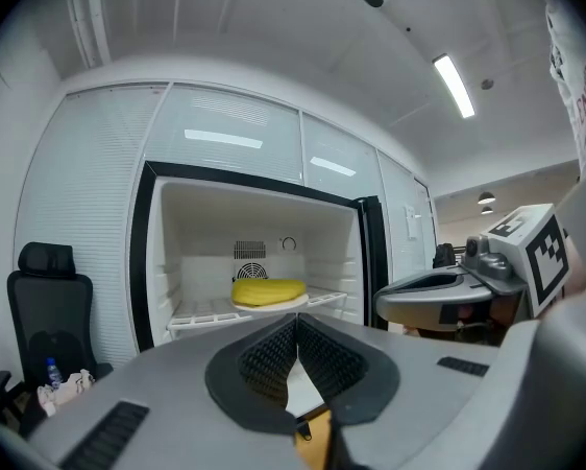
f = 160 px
Looking through the camera, the point at (x=277, y=273) is about 16.8 inches away.
The distance between the camera and the point at (x=430, y=225) comes out to 92.8 inches.
From the camera's viewpoint, the closer of the point at (x=261, y=373) and the point at (x=189, y=190) is the point at (x=261, y=373).
